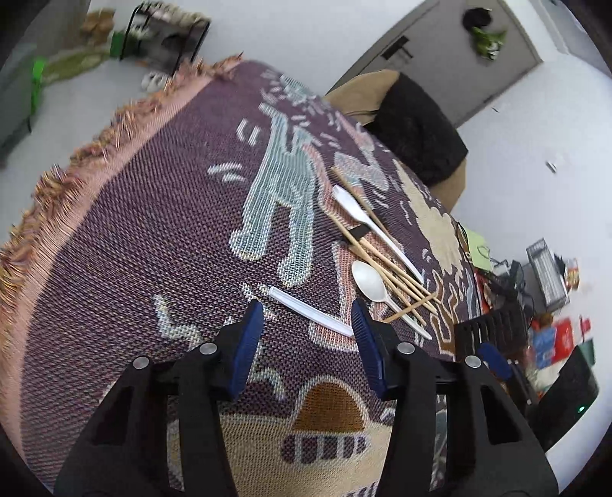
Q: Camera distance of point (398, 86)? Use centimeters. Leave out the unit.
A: 47.2
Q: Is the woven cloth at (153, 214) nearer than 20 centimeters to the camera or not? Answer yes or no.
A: yes
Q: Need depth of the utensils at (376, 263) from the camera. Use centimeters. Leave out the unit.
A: 23.6
